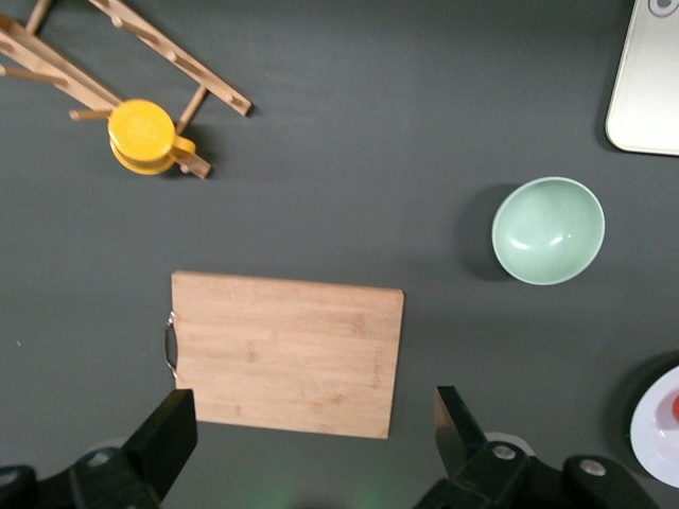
Between the spot at pixel (x=57, y=346) and the spot at pixel (x=299, y=103), what's the distance? [centimeters] Just the number. Answer: 52.5
Estimate the true distance between the spot at pixel (x=644, y=326) and the spot at pixel (x=152, y=86). [centimeters] Just the number. Answer: 75.2
Let me know the depth of the spot at pixel (x=299, y=103). [centimeters] Just the number. Answer: 53.1
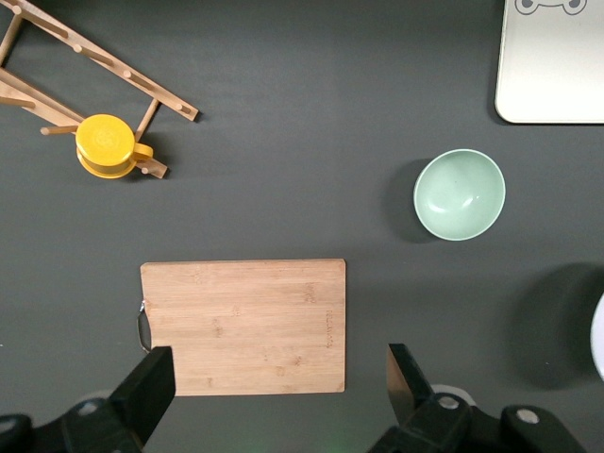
Between the spot at pixel (x=176, y=303) and the spot at pixel (x=209, y=370), what's the distance? [centimeters] Just the number. Answer: 13.2
Estimate the true distance between the spot at pixel (x=281, y=265) and the spot at pixel (x=37, y=430). [centimeters] Just the number. Answer: 48.7
Let me know the depth of the spot at pixel (x=282, y=15). [centimeters] Just the number. Answer: 52.8
